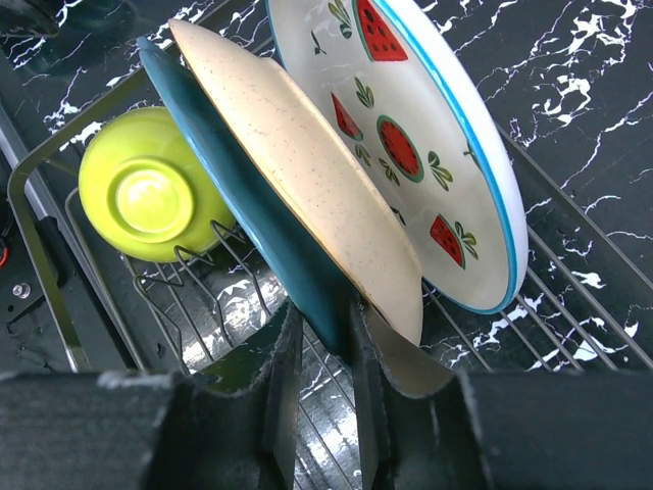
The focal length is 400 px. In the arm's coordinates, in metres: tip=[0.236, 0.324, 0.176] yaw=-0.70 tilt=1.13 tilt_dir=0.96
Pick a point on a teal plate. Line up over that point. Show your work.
Teal plate: pixel (320, 291)
Where the gripper would land: (325, 301)
Offset right in the image ≈ 0.003 m
Offset up in the image ≈ 0.001 m
Image right, in the arm's axes = (cos(yaw), sin(yaw)) = (cos(-0.70), sin(-0.70)) = (0.765, -0.644)
Image up, in the arm's axes = (-sin(yaw), cos(yaw)) = (0.644, 0.765)
Move = offset right * image right + offset up * image up = 0.003 * (0.765, -0.644) + 0.001 * (0.644, 0.765) = (0.003, -0.001) m
Goal = tip + move = (0.236, 0.324) + (0.003, -0.001) = (0.239, 0.323) m
Length of the move = sqrt(0.003^2 + (-0.001)^2) = 0.003 m
Already lined up (within 0.02 m)? 0.003 < 0.02, so yes
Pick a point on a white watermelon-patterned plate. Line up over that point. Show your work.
White watermelon-patterned plate: pixel (398, 112)
Where the gripper would land: (325, 301)
Offset right in the image ≈ 0.031 m
Offset up in the image ≈ 0.083 m
Image right, in the arm's axes = (cos(yaw), sin(yaw)) = (cos(-0.70), sin(-0.70)) = (0.765, -0.644)
Image up, in the arm's axes = (-sin(yaw), cos(yaw)) = (0.644, 0.765)
Move = offset right * image right + offset up * image up = 0.031 * (0.765, -0.644) + 0.083 * (0.644, 0.765) = (0.077, 0.044) m
Goal = tip + move = (0.236, 0.324) + (0.077, 0.044) = (0.313, 0.368) m
Length of the move = sqrt(0.077^2 + 0.044^2) = 0.089 m
Already lined up (within 0.02 m)? 0.089 >= 0.02, so no
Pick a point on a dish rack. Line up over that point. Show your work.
Dish rack: pixel (563, 324)
Where the gripper would land: (325, 301)
Offset right in the image ≈ 0.136 m
Offset up in the image ≈ -0.002 m
Image right, in the arm's axes = (cos(yaw), sin(yaw)) = (cos(-0.70), sin(-0.70)) = (0.765, -0.644)
Image up, in the arm's axes = (-sin(yaw), cos(yaw)) = (0.644, 0.765)
Move = offset right * image right + offset up * image up = 0.136 * (0.765, -0.644) + (-0.002) * (0.644, 0.765) = (0.103, -0.089) m
Goal = tip + move = (0.236, 0.324) + (0.103, -0.089) = (0.339, 0.235) m
Length of the move = sqrt(0.103^2 + (-0.089)^2) = 0.136 m
Already lined up (within 0.02 m)? 0.136 >= 0.02, so no
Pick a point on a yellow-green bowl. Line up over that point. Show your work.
Yellow-green bowl: pixel (148, 194)
Where the gripper would land: (325, 301)
Offset right in the image ≈ -0.117 m
Offset up in the image ≈ 0.072 m
Image right, in the arm's axes = (cos(yaw), sin(yaw)) = (cos(-0.70), sin(-0.70)) = (0.765, -0.644)
Image up, in the arm's axes = (-sin(yaw), cos(yaw)) = (0.644, 0.765)
Move = offset right * image right + offset up * image up = -0.117 * (0.765, -0.644) + 0.072 * (0.644, 0.765) = (-0.043, 0.130) m
Goal = tip + move = (0.236, 0.324) + (-0.043, 0.130) = (0.193, 0.454) m
Length of the move = sqrt((-0.043)^2 + 0.130^2) = 0.137 m
Already lined up (within 0.02 m)? 0.137 >= 0.02, so no
